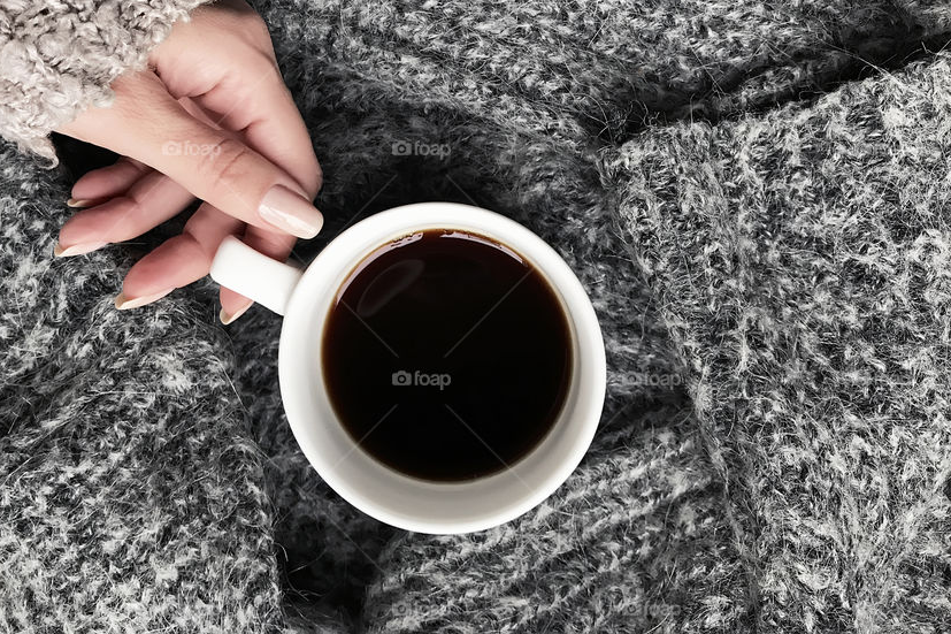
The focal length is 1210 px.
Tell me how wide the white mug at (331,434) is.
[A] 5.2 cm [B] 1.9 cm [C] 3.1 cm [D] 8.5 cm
D

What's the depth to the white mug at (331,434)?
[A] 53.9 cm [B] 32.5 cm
B

